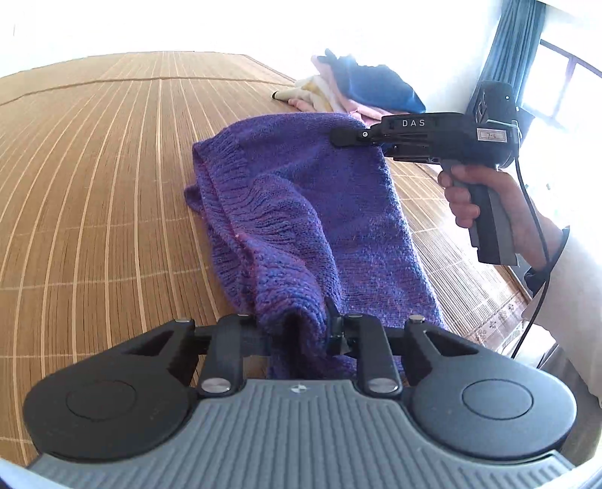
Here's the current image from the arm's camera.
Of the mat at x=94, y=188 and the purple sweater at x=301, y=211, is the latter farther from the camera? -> nope
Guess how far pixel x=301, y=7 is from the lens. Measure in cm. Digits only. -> 136.6
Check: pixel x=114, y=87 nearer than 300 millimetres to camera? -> nope
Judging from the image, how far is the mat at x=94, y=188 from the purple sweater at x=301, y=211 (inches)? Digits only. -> 9.0
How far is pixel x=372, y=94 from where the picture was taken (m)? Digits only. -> 0.480
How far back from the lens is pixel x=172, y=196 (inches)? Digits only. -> 10.5
